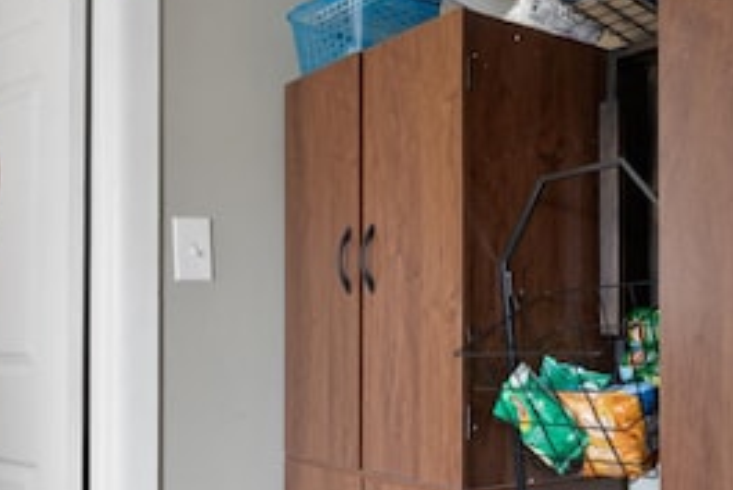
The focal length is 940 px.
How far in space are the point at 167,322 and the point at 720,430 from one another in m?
1.14

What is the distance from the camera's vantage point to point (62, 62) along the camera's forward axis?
6.54ft

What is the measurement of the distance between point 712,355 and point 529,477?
0.55m

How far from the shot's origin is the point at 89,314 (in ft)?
6.40

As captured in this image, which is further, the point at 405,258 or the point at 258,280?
the point at 258,280

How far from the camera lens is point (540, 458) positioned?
155 centimetres

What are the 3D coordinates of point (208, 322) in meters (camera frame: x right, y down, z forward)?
(-0.33, 0.17, 1.98)

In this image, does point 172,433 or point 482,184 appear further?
point 172,433

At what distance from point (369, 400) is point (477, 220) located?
420 mm

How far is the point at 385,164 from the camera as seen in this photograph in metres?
1.77

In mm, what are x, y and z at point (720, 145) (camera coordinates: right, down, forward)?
(445, -122, 1209)

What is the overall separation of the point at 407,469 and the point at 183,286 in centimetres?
63

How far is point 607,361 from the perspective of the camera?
1771 millimetres

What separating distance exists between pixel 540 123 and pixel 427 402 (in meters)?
0.54

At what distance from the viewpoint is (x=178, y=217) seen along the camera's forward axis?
1.96 meters

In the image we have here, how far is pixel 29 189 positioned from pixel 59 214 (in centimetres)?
14

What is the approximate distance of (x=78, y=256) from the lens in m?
1.96

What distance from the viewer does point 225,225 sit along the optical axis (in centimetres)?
203

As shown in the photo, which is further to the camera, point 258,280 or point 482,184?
point 258,280

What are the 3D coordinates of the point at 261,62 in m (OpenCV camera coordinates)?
(-0.23, -0.40, 2.12)

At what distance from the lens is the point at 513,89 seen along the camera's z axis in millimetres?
1682
